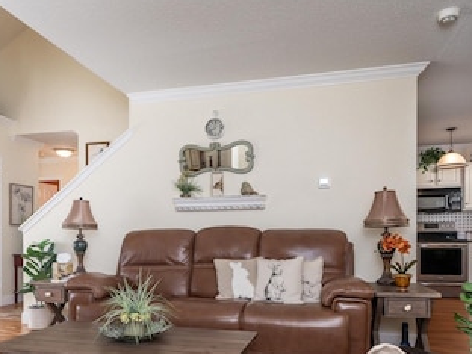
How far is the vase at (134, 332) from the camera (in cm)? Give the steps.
Endpoints: (99, 331), (169, 329)
Physical size ≈ 36.3 cm
Size in the image = √((169 − 99)² + (331 − 329)²) = 70 px
Focal length ≈ 410 px
Distance = focal length × physical size / size in the image = 410 × 36.3 / 70 = 212.6 cm
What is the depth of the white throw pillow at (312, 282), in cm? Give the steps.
Endpoints: (314, 257), (311, 303)
Physical size ≈ 35.1 cm
Size in the image = √((314 − 311)² + (303 − 257)²) = 46 px
Distance = focal length × physical size / size in the image = 410 × 35.1 / 46 = 312.8 cm
